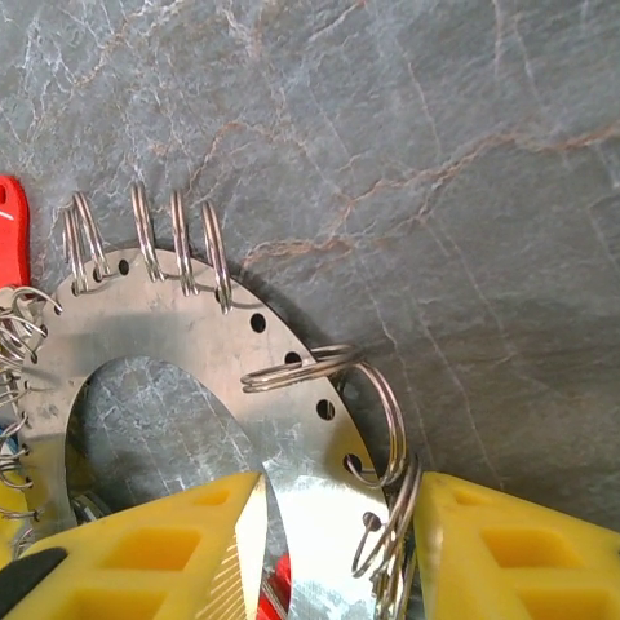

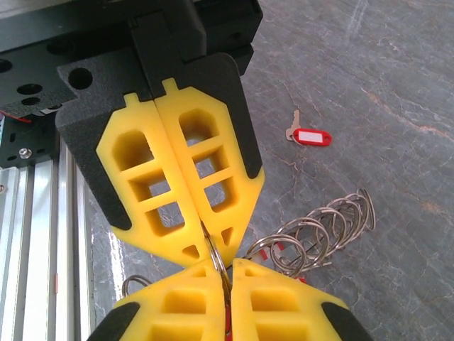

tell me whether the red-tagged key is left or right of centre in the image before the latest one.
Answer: left
